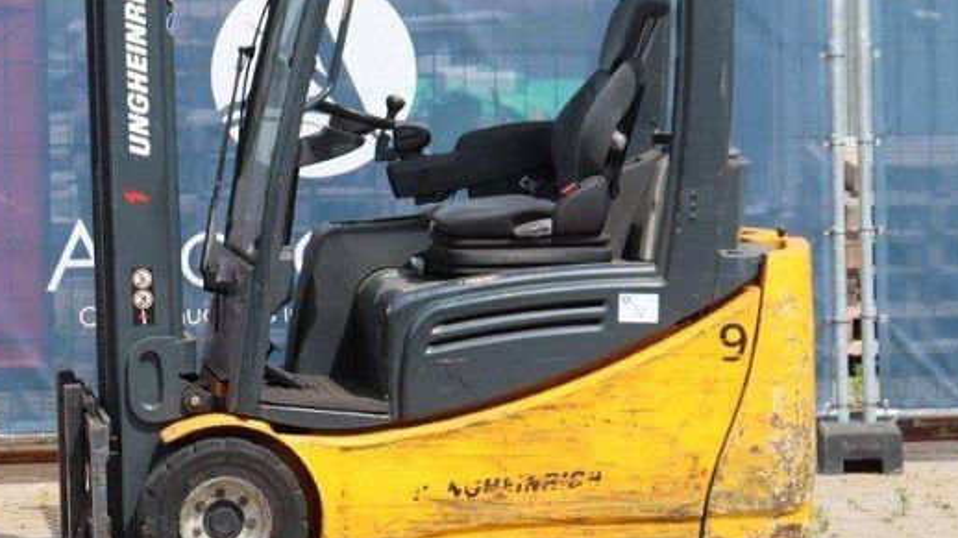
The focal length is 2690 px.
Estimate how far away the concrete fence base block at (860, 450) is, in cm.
1019.5
